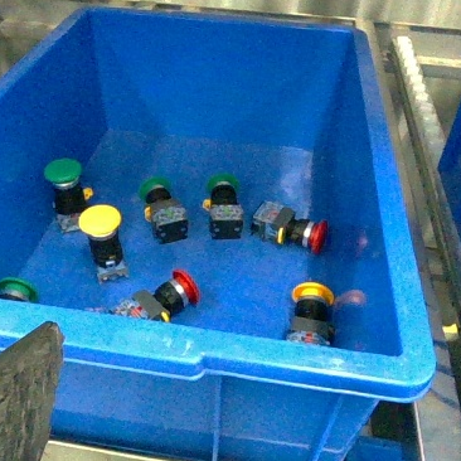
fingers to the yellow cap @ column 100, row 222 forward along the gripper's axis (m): 0.344
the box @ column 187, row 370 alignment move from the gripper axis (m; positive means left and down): (0.025, 0.107)
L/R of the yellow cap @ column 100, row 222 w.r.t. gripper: left
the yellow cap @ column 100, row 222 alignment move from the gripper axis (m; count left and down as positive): (0.123, 0.157)
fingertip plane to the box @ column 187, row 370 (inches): 3.9
